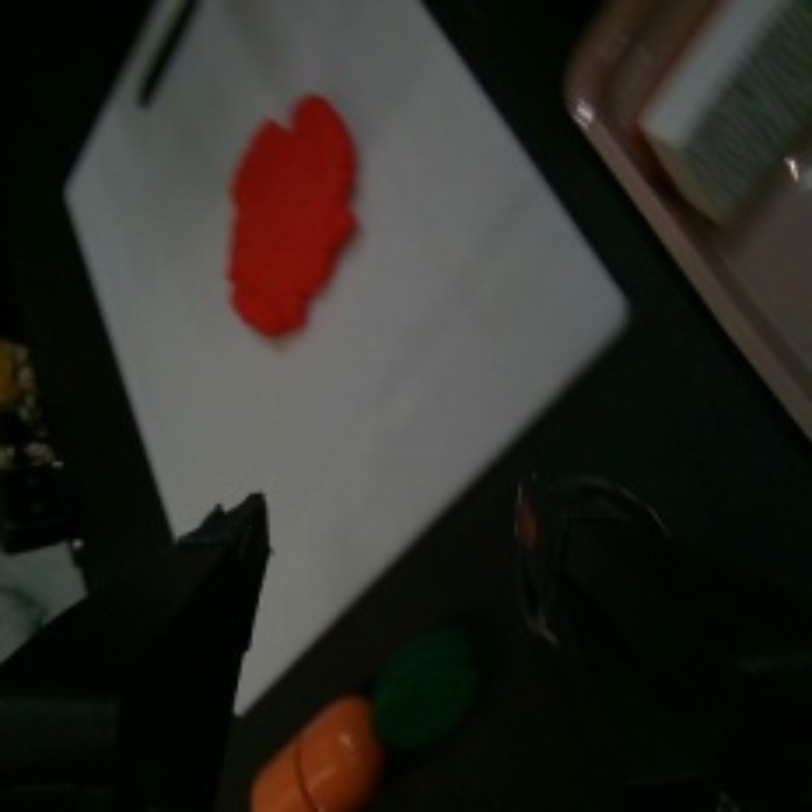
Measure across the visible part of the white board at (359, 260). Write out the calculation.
Actual span ≈ 29.9 cm
Endpoints: (133, 415), (520, 151)
Apparent span = √((520 - 133)² + (415 - 151)²) = 468 px
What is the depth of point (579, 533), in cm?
11.3
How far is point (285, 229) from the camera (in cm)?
33.0
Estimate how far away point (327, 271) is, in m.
0.315
